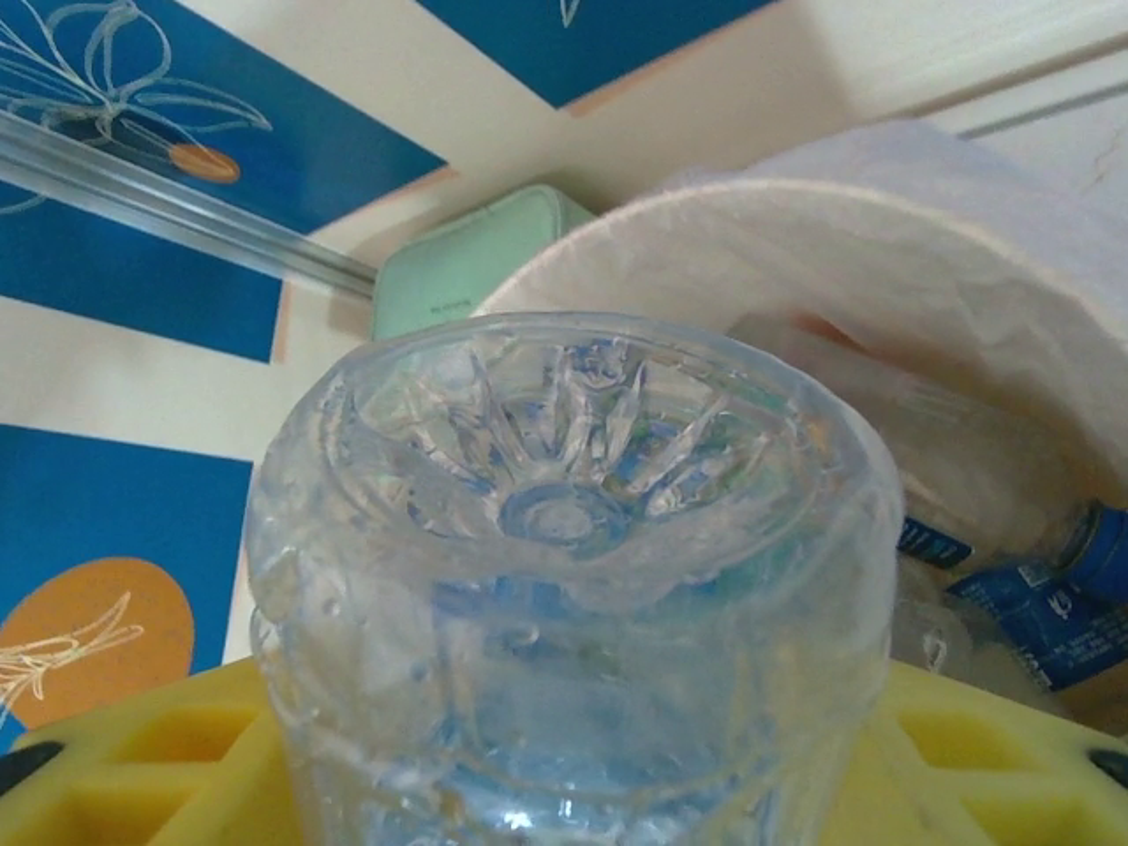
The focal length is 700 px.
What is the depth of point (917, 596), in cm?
26.6
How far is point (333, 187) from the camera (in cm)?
64.5
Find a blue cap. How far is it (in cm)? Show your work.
Location: (1098, 573)
Edges: (1097, 504), (1097, 596)
Apparent size = 596 − 504 = 92 px
Actual size ≈ 3.2 cm
Distance from the camera = focal length × actual size ÷ apparent size = 700 × 3.2 ÷ 92 = 24.3 cm
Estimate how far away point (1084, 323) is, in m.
0.129
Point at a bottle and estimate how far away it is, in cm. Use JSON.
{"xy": [993, 497], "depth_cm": 25.8}
